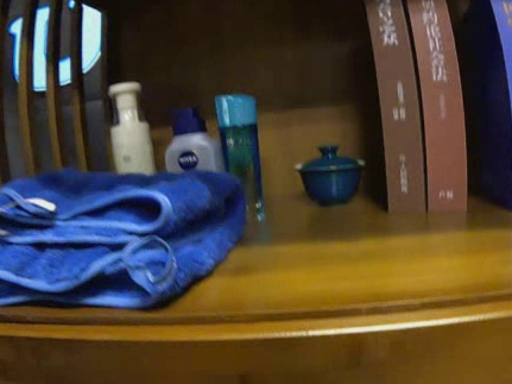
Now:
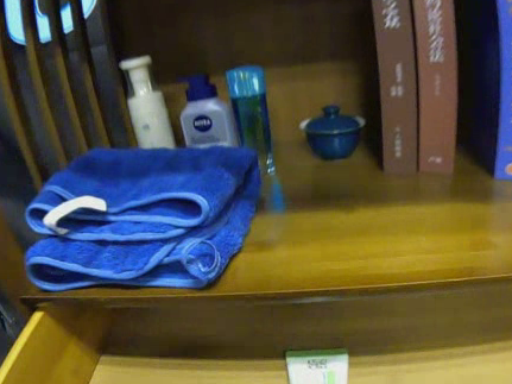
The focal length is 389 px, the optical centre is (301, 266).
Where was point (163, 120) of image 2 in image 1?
[146, 153]
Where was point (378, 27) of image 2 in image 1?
[376, 46]
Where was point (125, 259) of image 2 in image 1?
[61, 266]
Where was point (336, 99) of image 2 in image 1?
[334, 141]
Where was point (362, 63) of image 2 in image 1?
[362, 104]
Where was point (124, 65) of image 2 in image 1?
[112, 91]
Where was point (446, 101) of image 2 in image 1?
[452, 124]
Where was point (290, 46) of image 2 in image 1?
[286, 90]
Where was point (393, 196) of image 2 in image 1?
[400, 229]
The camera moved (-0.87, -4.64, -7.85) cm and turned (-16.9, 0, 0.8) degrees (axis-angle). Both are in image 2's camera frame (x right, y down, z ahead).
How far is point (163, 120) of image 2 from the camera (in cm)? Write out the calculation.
In image 1: (146, 153)
Lens distortion: too large to triangulate
Estimated depth ≈ 39.3 cm
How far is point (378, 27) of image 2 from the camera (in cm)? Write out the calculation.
In image 1: (376, 46)
Lens distortion: too large to triangulate
Estimated depth ≈ 29.4 cm
